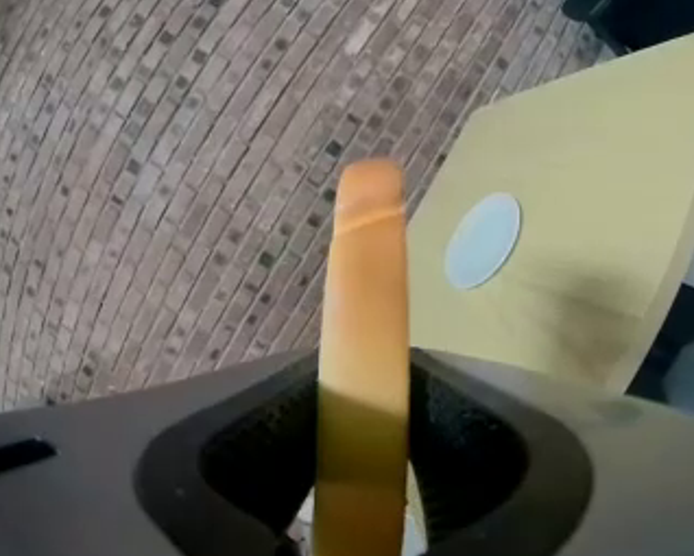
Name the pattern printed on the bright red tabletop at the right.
The tabletop is pale yellow, not red.

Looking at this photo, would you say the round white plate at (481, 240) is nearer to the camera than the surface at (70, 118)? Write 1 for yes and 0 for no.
1

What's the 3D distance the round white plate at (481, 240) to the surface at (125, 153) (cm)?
99.2 cm

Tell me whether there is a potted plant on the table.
No, there is no potted plant on the table.

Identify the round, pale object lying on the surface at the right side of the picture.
It is a white plate.

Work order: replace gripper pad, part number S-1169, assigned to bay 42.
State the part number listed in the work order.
The part number is S-1169.

